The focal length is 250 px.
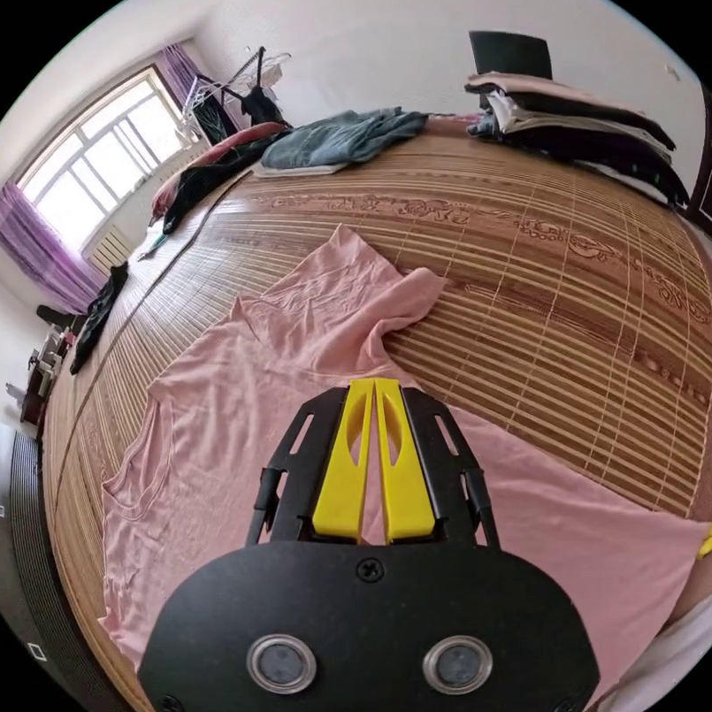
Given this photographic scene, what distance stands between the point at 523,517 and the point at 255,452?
0.309 m

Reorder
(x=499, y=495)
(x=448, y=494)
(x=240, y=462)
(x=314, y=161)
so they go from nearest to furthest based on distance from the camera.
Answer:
(x=448, y=494) < (x=499, y=495) < (x=240, y=462) < (x=314, y=161)

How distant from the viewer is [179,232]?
0.798 m

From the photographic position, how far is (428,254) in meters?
0.332

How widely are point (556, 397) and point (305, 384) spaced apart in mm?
291

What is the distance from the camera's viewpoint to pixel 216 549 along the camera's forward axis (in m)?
0.230

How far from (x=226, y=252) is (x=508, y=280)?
59.0 centimetres

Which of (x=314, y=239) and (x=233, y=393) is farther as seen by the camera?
(x=314, y=239)

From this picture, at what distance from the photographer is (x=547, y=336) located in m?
0.236

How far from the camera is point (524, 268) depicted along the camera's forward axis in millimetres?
267

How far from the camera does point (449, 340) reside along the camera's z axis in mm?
280

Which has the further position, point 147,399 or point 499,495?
point 147,399

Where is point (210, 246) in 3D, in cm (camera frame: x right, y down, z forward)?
(-40.5, -31.0, 60.2)

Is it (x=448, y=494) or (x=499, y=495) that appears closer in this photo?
(x=448, y=494)

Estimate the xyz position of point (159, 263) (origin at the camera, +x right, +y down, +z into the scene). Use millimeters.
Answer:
(-723, -358, 736)

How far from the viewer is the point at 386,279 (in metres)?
0.340

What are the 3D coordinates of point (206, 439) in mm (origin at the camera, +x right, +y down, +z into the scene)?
(-217, 114, 312)

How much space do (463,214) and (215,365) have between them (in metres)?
0.447

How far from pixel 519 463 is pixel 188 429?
43.8cm

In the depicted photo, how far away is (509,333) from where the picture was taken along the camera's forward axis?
10.12 inches

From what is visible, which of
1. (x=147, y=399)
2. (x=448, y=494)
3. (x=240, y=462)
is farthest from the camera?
(x=147, y=399)

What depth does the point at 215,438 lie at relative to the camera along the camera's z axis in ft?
1.015

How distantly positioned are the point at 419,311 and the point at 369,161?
44.0cm
